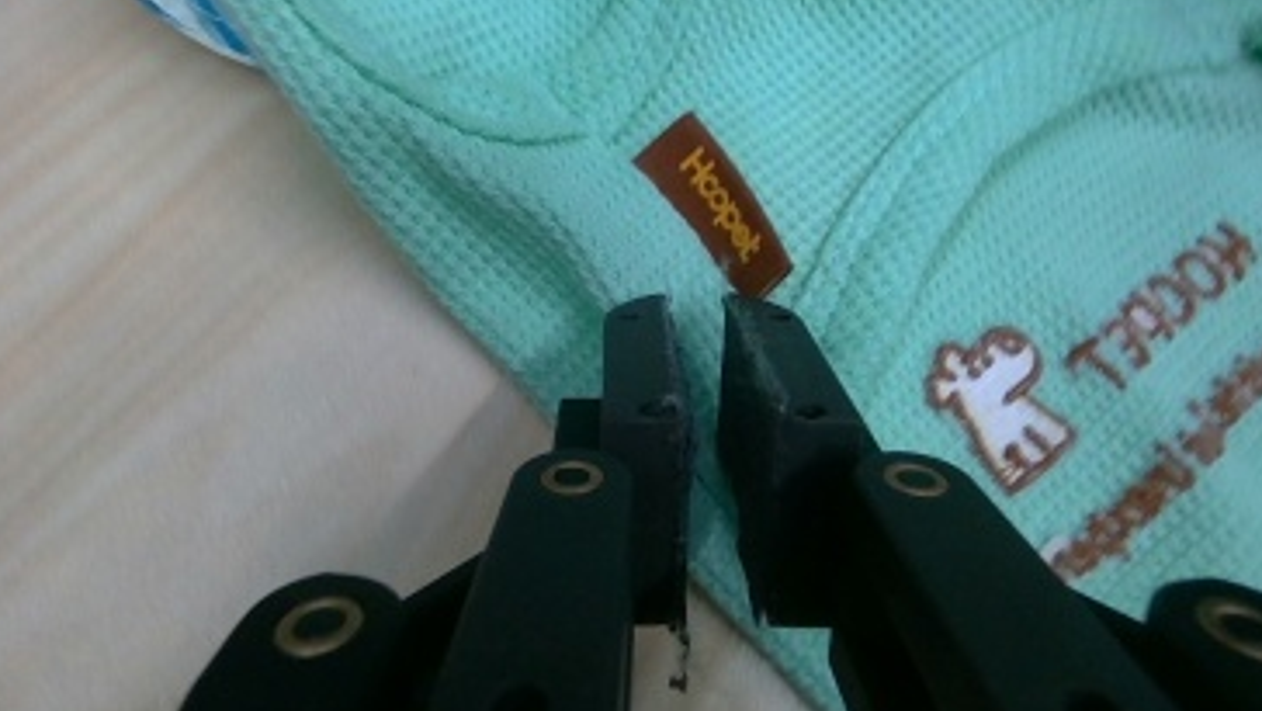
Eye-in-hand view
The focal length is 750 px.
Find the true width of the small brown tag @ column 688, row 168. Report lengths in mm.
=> about 10 mm
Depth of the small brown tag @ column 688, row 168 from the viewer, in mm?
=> about 107 mm
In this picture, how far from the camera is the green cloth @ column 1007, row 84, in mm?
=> about 116 mm
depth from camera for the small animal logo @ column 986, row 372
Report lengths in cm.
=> about 10.1 cm
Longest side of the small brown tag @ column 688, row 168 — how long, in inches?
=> about 1.1 in
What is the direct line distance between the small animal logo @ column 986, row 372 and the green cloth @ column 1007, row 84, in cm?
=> about 4.7 cm
